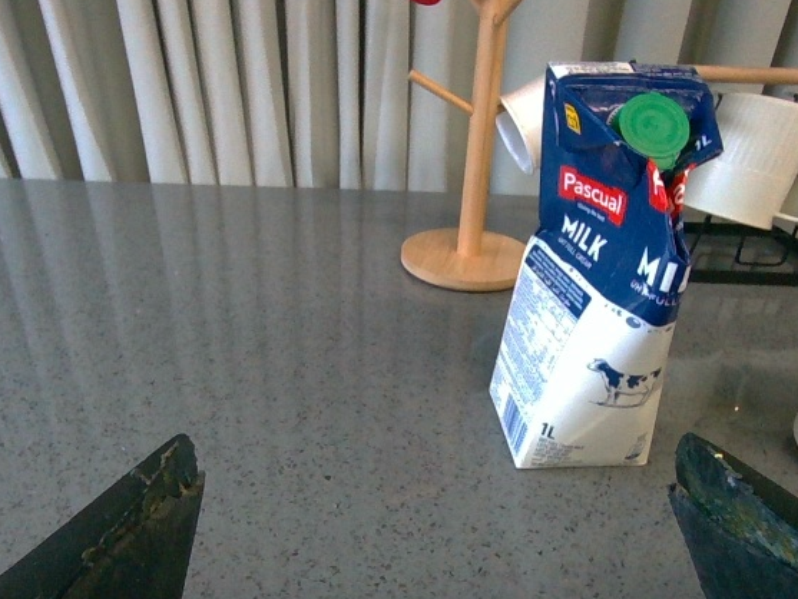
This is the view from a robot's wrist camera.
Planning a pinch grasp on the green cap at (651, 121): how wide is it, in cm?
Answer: 2.9 cm.
